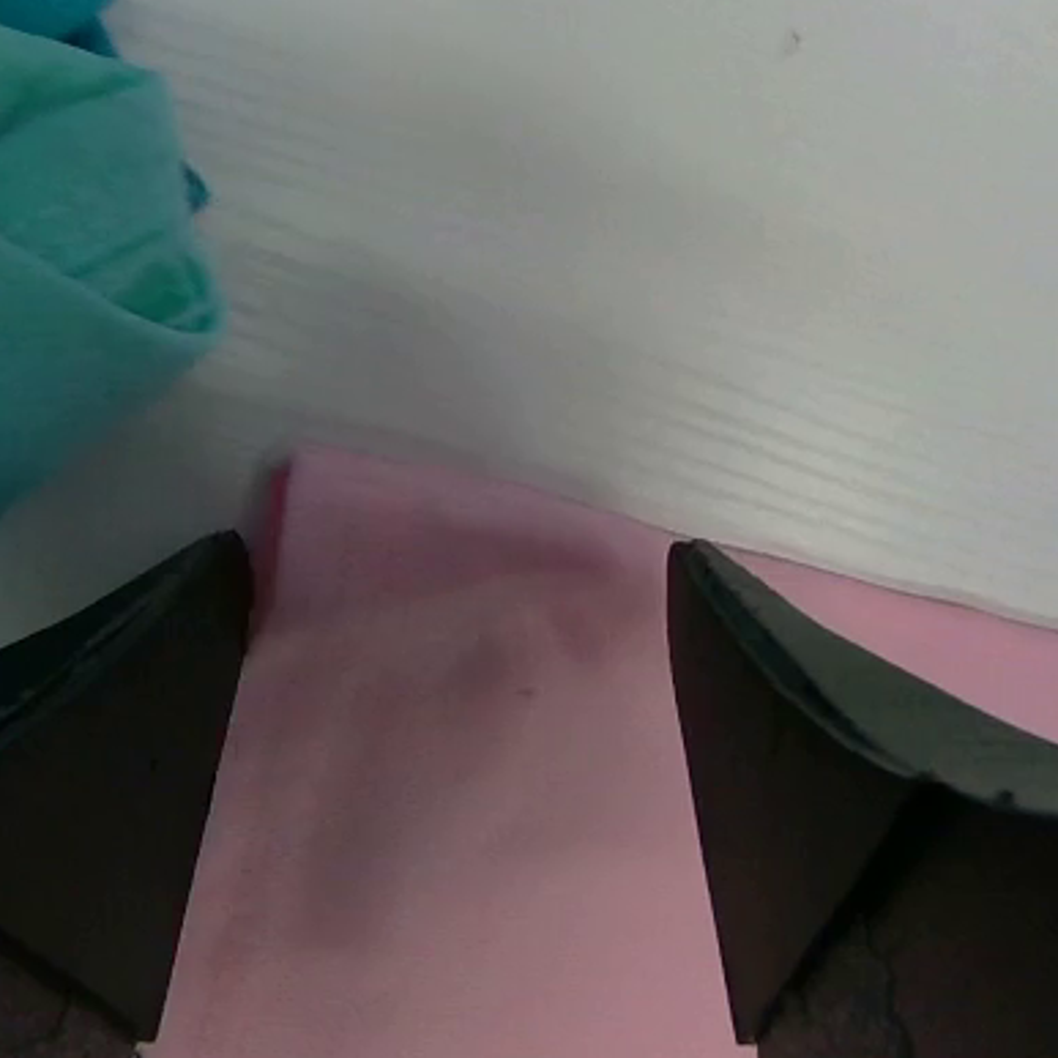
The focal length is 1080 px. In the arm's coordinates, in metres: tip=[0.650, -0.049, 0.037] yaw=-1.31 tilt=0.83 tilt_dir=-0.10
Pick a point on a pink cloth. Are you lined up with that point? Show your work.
Pink cloth: pixel (449, 870)
Where the gripper would land if lowered straight down: (427, 535)
Error right in the picture ≈ 0.005 m
Error up in the picture ≈ -0.056 m
Picture right, in the arm's axes = (cos(yaw), sin(yaw)) = (cos(-1.31), sin(-1.31)) = (0.258, -0.966)
Picture up, in the arm's axes = (-sin(yaw), cos(yaw)) = (0.966, 0.258)
Move = error right * picture right + error up * picture up = 0.005 * (0.258, -0.966) + (-0.056) * (0.966, 0.258) = (-0.053, -0.019) m
Target = tip + move = (0.650, -0.049) + (-0.053, -0.019) = (0.597, -0.068) m
Distance to move = sqrt((-0.053)^2 + (-0.019)^2) = 0.056 m
Lined up (within 0.02 m)? 0.056 >= 0.02, so no
